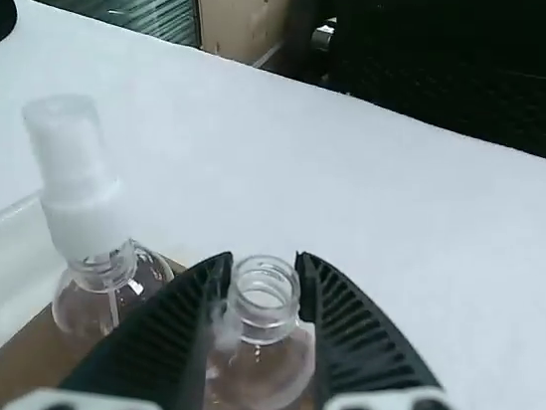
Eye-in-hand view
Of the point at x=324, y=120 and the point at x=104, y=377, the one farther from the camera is the point at x=324, y=120.
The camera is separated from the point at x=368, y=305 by 0.110 m.
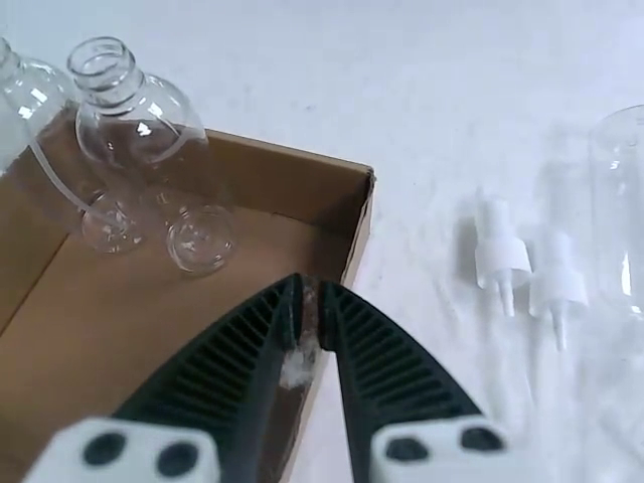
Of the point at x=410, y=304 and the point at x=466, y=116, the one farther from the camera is the point at x=466, y=116.
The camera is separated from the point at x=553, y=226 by 0.226 m.
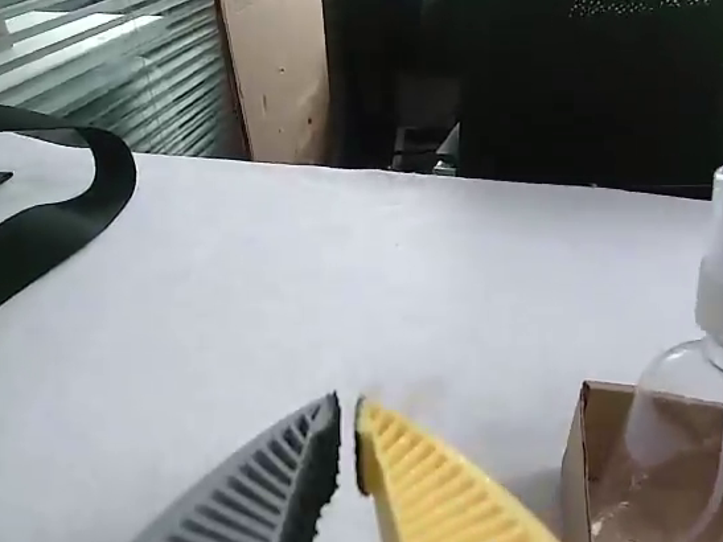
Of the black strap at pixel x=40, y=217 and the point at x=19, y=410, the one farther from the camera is the black strap at pixel x=40, y=217.
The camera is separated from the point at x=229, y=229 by 0.353 m.
